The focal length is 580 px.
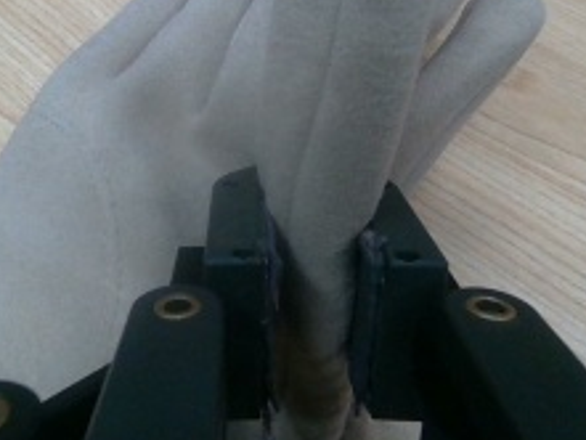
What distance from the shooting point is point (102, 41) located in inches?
5.52

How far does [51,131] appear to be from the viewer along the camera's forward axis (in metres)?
0.12

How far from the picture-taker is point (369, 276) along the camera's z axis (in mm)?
79

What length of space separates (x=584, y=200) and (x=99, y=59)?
12.1cm

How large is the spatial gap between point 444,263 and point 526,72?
103 millimetres

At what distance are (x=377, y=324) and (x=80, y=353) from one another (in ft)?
0.17

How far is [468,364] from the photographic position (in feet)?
0.21

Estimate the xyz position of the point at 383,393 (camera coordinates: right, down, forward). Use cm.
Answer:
(1.2, 2.4, 8.2)

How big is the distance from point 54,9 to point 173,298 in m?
0.12

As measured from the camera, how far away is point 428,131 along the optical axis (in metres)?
0.11

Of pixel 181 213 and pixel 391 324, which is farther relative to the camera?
pixel 181 213

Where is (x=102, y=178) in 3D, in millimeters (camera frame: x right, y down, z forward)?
(-39, -8, 114)

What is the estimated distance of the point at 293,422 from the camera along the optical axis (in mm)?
92

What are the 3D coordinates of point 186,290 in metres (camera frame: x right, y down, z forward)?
(-0.013, 0.009, 0.072)

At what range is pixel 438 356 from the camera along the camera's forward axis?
7.1 centimetres

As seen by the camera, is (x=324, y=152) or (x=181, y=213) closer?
(x=324, y=152)

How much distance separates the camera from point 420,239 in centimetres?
8.1

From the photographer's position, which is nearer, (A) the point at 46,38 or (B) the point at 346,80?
(B) the point at 346,80

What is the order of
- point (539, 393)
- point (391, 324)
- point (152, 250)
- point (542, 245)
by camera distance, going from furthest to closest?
point (542, 245), point (152, 250), point (391, 324), point (539, 393)

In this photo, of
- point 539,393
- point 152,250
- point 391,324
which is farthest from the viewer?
point 152,250

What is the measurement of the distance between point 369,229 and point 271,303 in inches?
0.70

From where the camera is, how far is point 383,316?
7.8 cm
